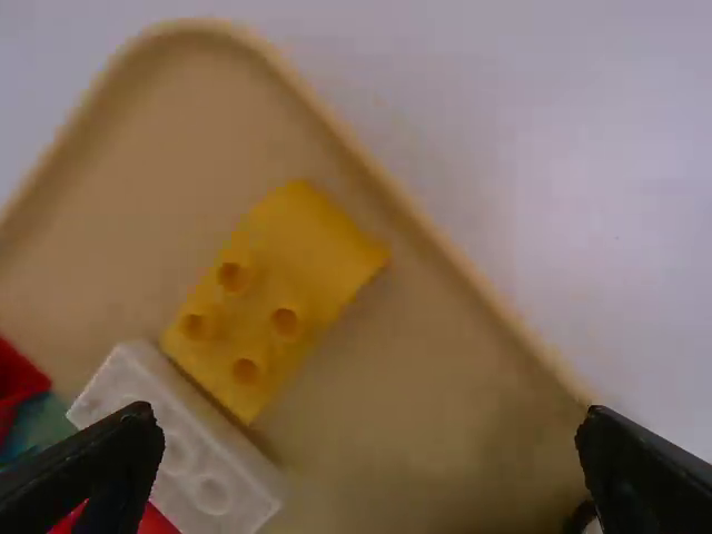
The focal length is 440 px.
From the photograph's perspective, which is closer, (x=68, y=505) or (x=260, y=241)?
(x=68, y=505)

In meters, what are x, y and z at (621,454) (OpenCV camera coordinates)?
(0.047, 0.034, 0.079)

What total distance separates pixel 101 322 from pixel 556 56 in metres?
0.152

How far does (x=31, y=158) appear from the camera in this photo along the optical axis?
13.8 centimetres

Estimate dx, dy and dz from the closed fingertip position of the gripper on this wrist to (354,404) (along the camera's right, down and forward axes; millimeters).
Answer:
(-4, 4, 29)

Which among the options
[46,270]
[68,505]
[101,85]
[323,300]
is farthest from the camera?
[46,270]

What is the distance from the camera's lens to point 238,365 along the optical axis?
0.106m

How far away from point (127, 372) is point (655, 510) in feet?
0.419

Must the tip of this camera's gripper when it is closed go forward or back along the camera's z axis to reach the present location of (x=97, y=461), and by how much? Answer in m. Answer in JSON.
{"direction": "back", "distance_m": 0.021}

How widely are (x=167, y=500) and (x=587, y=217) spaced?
0.140 m

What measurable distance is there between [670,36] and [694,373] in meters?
0.080

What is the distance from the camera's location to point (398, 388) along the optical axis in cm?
12.0

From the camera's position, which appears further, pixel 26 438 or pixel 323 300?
pixel 26 438

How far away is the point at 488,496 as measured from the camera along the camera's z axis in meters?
0.120

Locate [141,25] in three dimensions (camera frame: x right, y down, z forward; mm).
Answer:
(-64, -70, 123)

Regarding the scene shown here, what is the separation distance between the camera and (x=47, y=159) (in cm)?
12.9

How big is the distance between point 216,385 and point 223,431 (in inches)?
0.82

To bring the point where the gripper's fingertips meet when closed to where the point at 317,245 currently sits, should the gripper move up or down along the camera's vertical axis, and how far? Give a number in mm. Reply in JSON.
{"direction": "up", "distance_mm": 41}

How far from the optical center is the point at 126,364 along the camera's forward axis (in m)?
0.123

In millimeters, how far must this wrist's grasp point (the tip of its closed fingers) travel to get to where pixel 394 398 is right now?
27

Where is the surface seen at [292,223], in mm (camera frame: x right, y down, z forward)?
(-17, -11, 102)

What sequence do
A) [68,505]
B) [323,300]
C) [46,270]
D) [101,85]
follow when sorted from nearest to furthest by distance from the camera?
[68,505], [323,300], [101,85], [46,270]

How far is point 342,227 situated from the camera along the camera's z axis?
10.8 centimetres

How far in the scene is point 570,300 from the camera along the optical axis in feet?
0.364

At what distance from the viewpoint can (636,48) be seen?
99mm

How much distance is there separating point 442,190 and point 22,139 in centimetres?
13.4
